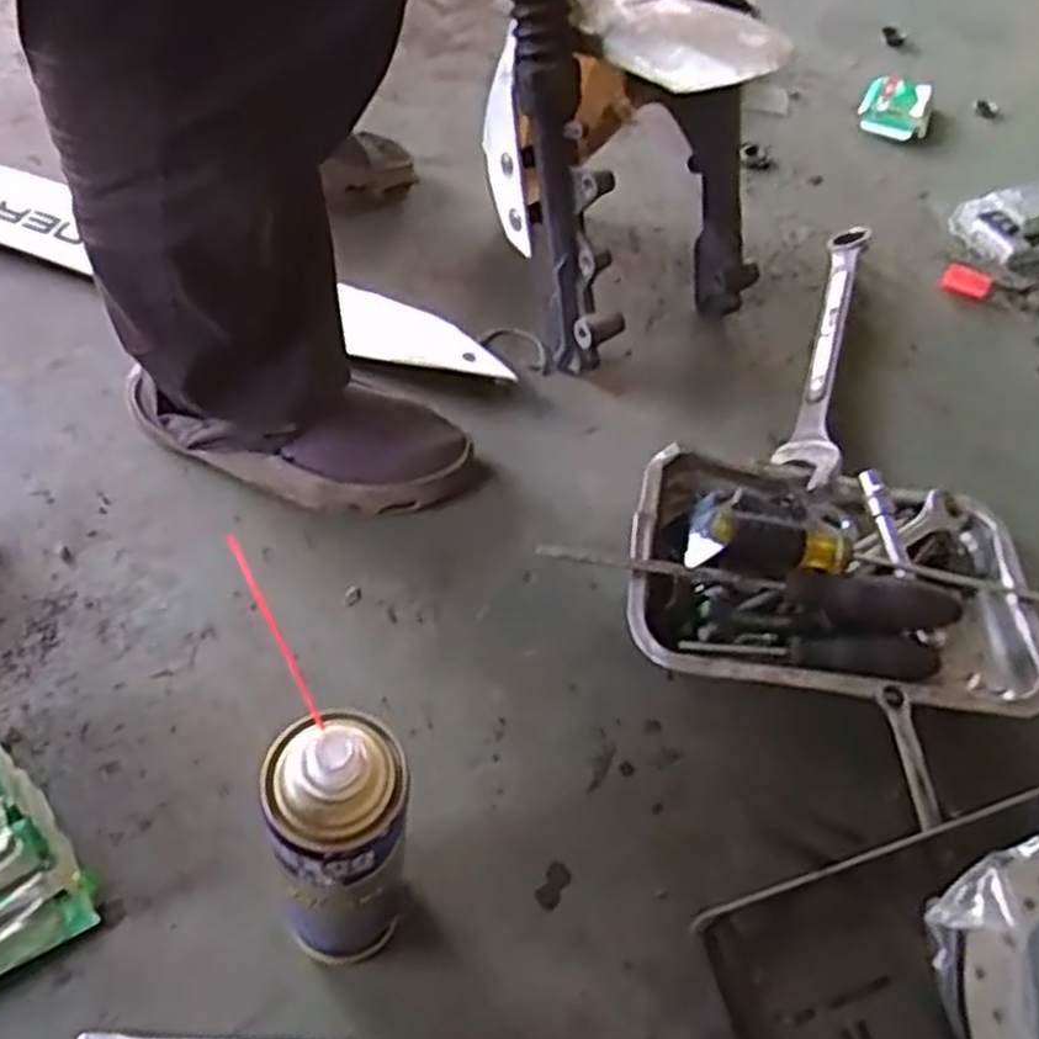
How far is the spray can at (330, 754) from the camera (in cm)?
47.0
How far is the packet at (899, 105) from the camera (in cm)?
122.5
